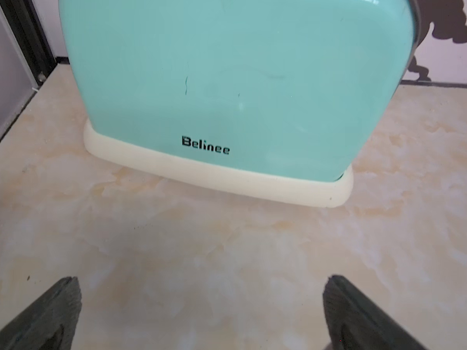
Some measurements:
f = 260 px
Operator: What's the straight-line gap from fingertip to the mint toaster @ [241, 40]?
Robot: 130 millimetres
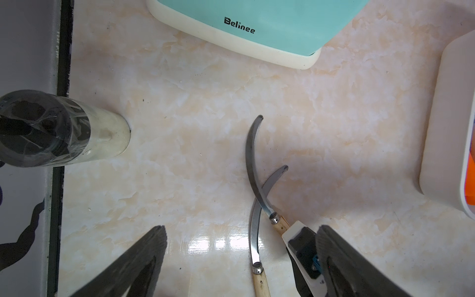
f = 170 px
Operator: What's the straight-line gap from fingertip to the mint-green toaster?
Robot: 232 millimetres
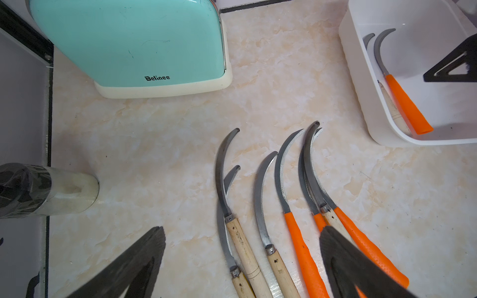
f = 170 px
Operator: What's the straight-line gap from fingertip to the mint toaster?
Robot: 278 millimetres
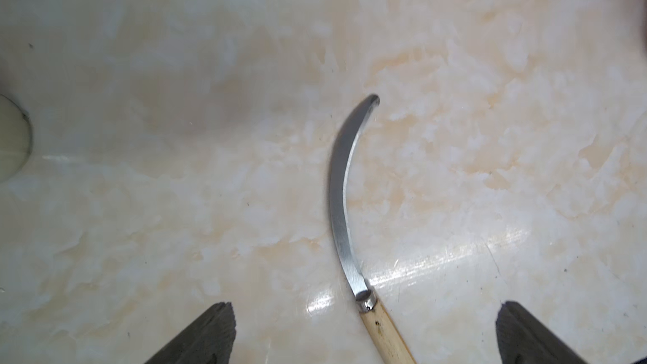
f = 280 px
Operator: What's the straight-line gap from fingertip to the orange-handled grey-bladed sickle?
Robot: 158 millimetres
